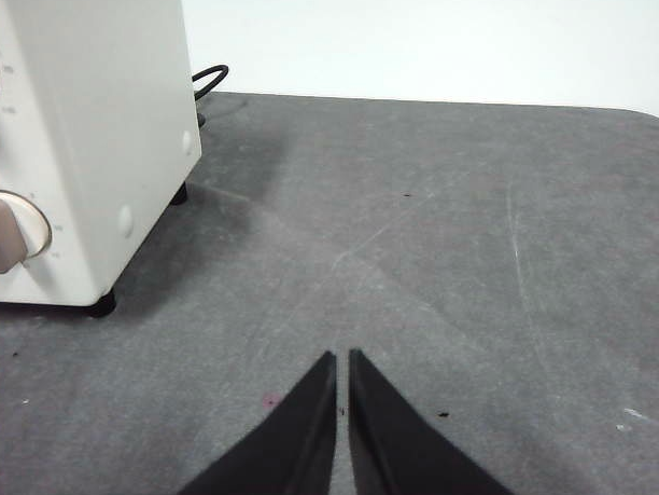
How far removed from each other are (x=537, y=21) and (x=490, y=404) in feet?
1.778

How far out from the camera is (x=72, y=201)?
0.772ft

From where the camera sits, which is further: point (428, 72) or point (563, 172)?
point (428, 72)

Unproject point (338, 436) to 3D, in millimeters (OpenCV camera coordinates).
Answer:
(4, 91, 234)

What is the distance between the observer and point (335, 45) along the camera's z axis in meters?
0.642

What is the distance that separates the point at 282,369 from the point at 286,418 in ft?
0.615

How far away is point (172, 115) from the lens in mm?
354

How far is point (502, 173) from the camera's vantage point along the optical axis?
0.490 m

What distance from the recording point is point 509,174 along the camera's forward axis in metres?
0.488

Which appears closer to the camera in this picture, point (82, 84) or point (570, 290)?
point (82, 84)

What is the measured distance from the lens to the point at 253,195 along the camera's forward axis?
434 millimetres

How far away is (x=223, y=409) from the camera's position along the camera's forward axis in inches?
9.73

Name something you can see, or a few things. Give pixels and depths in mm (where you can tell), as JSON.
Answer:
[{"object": "black power cord", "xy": [221, 78]}, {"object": "oven", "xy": [96, 132], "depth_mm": 250}]

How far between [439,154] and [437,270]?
8.47 inches

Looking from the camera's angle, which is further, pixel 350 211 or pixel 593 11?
pixel 593 11

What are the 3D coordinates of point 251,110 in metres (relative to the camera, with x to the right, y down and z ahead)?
(-0.099, -0.174, 0.622)

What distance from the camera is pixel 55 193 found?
0.753 feet

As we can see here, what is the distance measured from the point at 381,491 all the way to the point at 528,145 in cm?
54.7
